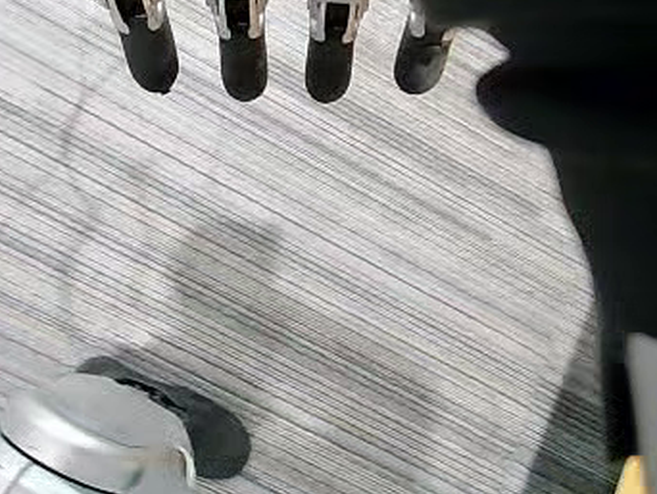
Next, the distance between the point at [118, 91] and the point at [83, 181].
Options: 0.502m | 0.100m | 0.293m | 0.172m
0.100m
Say whether the point at [233, 321] sits closer to the lens than the point at [531, 16] does.
Options: No | Yes
No
What distance is the point at [548, 423] from the camera at?
Options: 0.416m | 0.686m
0.686m
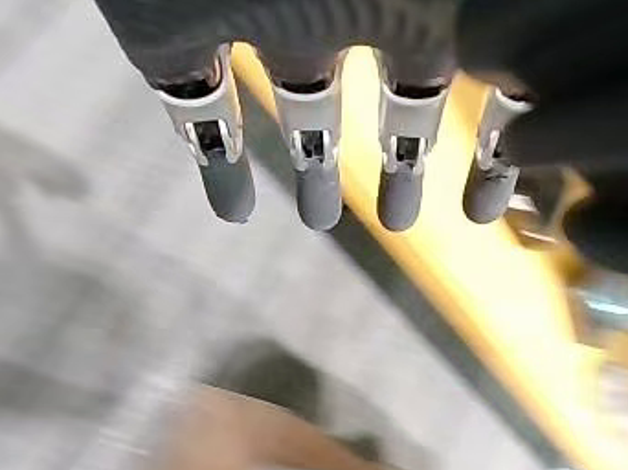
Next, the distance between the point at [313, 279] and the point at [415, 158].
Options: 0.953m | 0.568m
0.568m
Say whether the point at [327, 360] sits closer to the lens than the point at [74, 213] does.
Options: Yes | No
No
What distance is the point at [313, 279] from the camera at?
Options: 1.316m | 0.393m | 0.719m | 0.215m
0.719m
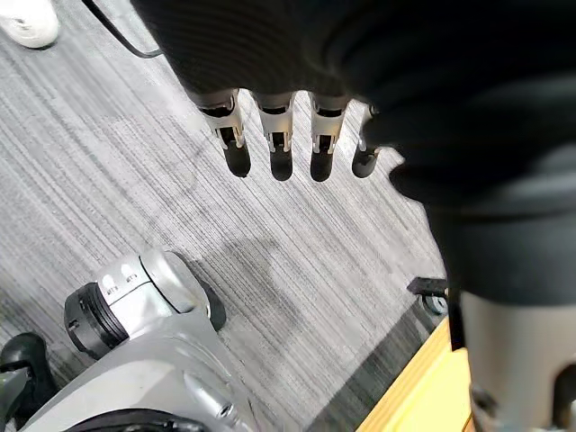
Next, the distance between the point at [37, 50] and the point at [130, 94].
Options: 0.266m | 0.172m
0.172m
What distance is the point at [85, 24] from the camera at?
Options: 0.526m | 0.374m
0.526m
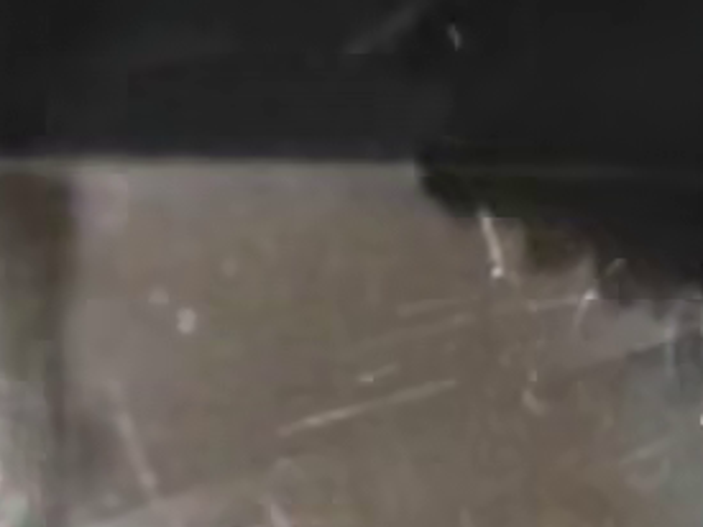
Next, the distance between the point at [195, 90] and the point at [200, 254].
Options: 0.026m | 0.056m | 0.012m | 0.006m
0.026m
What distance is the point at [195, 90] from the camera at?
Options: 0.044m | 0.081m
0.081m
